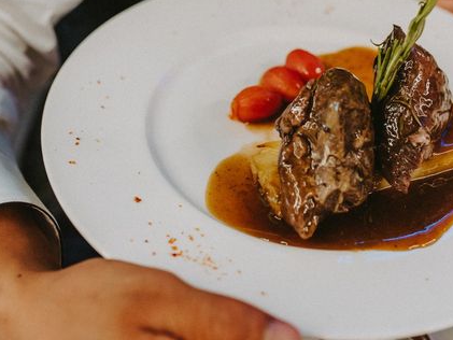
the green herb garnish depth (millimetres) = 568
the plated food seen at 351,147 depth (from camera) (millimetres) = 542
the halved cherry tomato seen at 255,104 distance from viewpoint (millimetres) = 608
